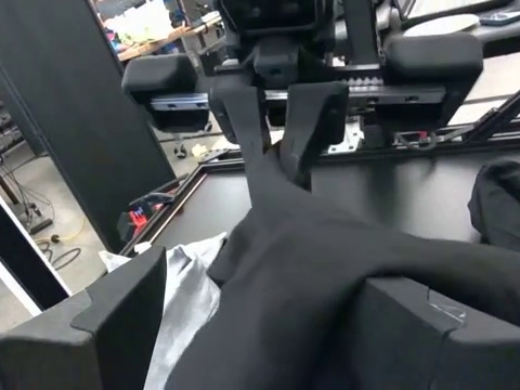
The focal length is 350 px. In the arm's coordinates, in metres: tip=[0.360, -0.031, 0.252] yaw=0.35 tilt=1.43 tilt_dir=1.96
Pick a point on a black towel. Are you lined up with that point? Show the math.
Black towel: at (339, 270)
Going straight down, the gripper lands: below the picture
Gap right in the picture ~ 0.023 m
Gap up in the picture ~ -0.020 m, ignoring height (the point only appears above the landing spot because of the viewpoint)
Picture right, in the arm's axes = (cos(yaw), sin(yaw)) = (cos(0.35), sin(0.35)) = (0.939, 0.343)
Picture up, in the arm's axes = (-sin(yaw), cos(yaw)) = (-0.343, 0.939)
Move = gap right * picture right + gap up * picture up = 0.023 * (0.939, 0.343) + (-0.020) * (-0.343, 0.939) = (0.028, -0.011) m
New position = tip + move = (0.360, -0.031) + (0.028, -0.011) = (0.388, -0.042) m
Distance to move = sqrt(0.028**2 + (-0.011)**2) = 0.030 m
Lined up (within 0.02 m)? 0.030 >= 0.02, so no
